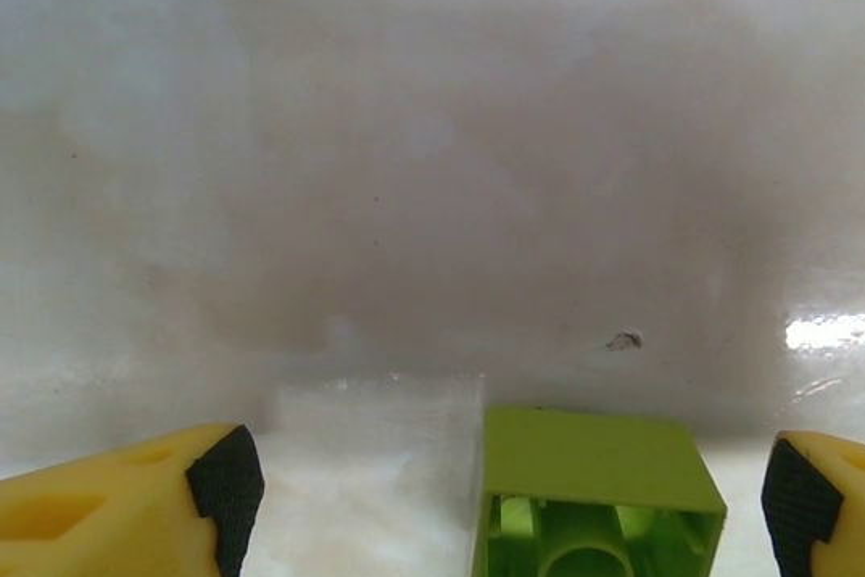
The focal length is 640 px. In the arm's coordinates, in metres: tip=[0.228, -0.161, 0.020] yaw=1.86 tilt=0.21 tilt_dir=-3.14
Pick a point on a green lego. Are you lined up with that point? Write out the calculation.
Green lego: pixel (603, 511)
Where the gripper would land: (510, 459)
Gap right in the picture ≈ 0.012 m
Gap up in the picture ≈ -0.004 m
Picture right, in the arm's axes = (cos(yaw), sin(yaw)) = (cos(1.86), sin(1.86)) = (-0.285, 0.958)
Picture up, in the arm's axes = (-sin(yaw), cos(yaw)) = (-0.958, -0.285)
Move = gap right × picture right + gap up × picture up = 0.012 × (-0.285, 0.958) + (-0.004) × (-0.958, -0.285) = (0.000, 0.013) m
New position = tip + move = (0.228, -0.161) + (0.000, 0.013) = (0.228, -0.148) m
Distance to move = √(0.000² + 0.013²) = 0.013 m
Lined up (within 0.02 m)? 0.013 < 0.02, so yes
